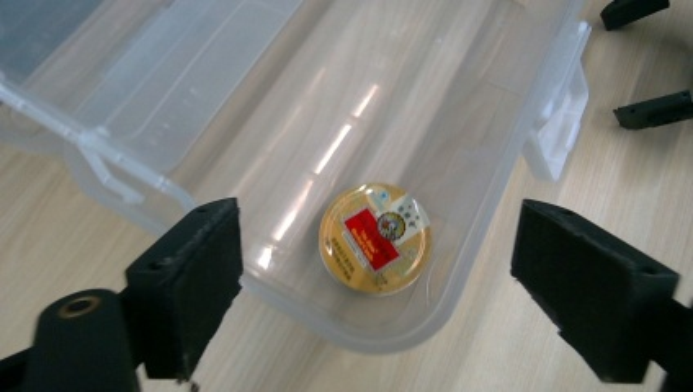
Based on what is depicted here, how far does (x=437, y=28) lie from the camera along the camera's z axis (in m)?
0.308

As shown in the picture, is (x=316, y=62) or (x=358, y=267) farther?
(x=316, y=62)

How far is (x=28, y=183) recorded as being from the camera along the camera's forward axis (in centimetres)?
27.4

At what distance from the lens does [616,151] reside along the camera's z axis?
0.855ft

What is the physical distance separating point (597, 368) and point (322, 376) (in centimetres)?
17.8

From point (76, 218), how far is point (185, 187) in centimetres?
8.4

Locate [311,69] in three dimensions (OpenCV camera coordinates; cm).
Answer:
(-2.8, -10.6, 29.8)

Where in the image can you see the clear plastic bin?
(371,337)

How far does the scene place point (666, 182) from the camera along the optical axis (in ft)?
0.821

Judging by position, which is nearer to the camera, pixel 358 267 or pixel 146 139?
pixel 358 267

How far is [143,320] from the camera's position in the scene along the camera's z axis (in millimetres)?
64

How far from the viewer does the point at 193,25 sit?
0.320 m

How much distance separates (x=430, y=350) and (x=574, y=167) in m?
0.169

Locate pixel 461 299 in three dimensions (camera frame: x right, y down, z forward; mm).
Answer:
(76, 68, 229)

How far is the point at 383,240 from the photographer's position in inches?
8.51

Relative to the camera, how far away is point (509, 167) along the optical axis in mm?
257

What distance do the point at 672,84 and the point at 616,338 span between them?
319 mm

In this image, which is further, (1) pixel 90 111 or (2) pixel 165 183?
(1) pixel 90 111

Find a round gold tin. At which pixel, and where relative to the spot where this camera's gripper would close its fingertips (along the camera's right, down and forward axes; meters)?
(376, 239), offset (0.009, 0.020, 0.104)
